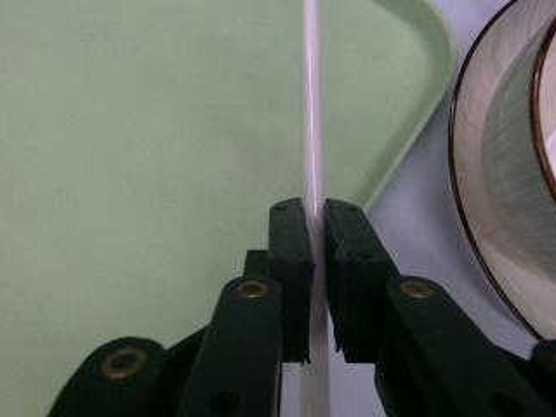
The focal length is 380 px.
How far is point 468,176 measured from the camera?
13.9 centimetres

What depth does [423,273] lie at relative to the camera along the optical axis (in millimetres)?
162

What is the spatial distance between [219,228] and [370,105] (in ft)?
0.287

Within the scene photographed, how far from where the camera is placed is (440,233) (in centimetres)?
16.6

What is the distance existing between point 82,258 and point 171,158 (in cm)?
5.3

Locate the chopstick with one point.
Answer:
(313, 105)

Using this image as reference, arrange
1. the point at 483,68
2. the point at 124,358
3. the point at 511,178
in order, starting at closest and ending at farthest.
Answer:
the point at 124,358 → the point at 511,178 → the point at 483,68

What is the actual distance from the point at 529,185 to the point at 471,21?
122mm

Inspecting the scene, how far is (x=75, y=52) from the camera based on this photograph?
6.57 inches

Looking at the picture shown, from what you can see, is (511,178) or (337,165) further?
(337,165)

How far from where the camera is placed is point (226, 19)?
175mm

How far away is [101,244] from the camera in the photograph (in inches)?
6.02

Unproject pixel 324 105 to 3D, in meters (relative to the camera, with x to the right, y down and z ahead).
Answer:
(0.021, -0.047, 0.170)

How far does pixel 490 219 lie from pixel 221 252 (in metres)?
0.104

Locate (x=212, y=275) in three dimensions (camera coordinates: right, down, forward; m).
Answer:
(-0.026, 0.027, 0.153)

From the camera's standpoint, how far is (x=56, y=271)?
150 mm

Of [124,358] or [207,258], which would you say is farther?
[207,258]

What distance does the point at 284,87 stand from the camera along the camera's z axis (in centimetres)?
17.0
